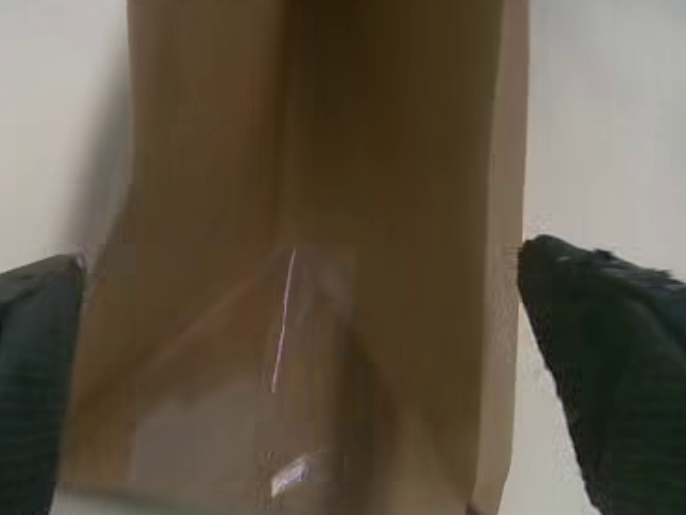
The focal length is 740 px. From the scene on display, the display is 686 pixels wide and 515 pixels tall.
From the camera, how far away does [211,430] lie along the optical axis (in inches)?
6.79

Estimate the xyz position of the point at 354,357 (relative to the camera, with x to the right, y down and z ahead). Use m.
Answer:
(0.003, 0.025, 0.189)

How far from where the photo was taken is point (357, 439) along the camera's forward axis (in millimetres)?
178

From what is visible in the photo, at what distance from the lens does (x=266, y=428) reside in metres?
0.175

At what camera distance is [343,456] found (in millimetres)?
175

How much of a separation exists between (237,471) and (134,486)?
0.023 metres

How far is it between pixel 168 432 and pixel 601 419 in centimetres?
11.1

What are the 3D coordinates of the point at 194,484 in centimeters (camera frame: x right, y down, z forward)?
(-3.3, 5.1, 16.5)

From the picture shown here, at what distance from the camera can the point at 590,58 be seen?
303 millimetres

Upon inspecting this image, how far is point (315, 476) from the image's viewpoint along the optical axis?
17.1 centimetres

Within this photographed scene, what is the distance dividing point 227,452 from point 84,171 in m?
0.106

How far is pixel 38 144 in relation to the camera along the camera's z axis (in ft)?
0.758

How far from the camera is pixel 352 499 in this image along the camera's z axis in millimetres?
170

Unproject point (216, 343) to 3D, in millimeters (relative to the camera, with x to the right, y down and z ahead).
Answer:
(-32, 22, 185)

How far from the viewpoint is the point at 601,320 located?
0.281ft
